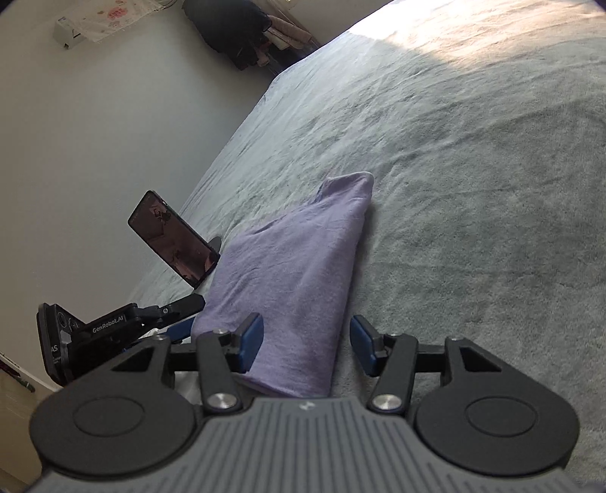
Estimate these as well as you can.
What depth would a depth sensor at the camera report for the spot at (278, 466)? 40 mm
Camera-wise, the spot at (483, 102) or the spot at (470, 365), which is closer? The spot at (470, 365)
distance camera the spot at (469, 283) 125 mm
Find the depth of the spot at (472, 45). 235 mm
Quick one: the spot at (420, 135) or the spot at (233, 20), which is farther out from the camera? The spot at (233, 20)
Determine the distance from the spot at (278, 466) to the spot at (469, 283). 124 mm
